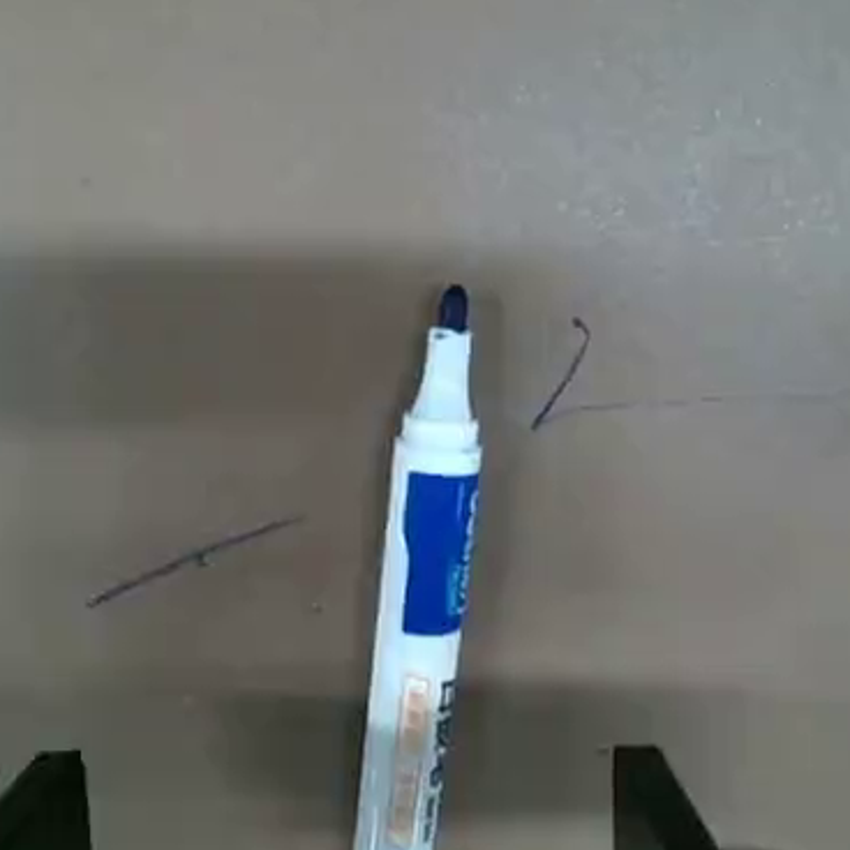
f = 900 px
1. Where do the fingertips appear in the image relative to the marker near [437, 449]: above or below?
below
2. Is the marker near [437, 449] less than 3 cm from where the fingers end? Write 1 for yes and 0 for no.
0
